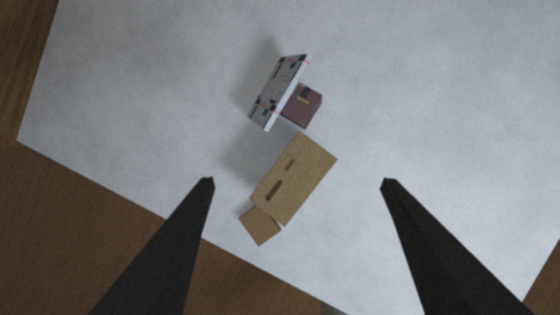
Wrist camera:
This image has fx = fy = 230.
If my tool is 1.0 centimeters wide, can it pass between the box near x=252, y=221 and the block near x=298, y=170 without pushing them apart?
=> yes
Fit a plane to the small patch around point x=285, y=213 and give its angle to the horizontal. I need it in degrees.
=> 0 degrees
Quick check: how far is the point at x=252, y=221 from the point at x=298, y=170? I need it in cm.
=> 13.0 centimeters
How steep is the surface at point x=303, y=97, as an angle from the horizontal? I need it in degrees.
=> 0 degrees
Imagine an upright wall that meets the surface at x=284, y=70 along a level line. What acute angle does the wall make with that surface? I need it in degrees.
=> 35 degrees
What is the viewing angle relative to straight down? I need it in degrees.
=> 9 degrees
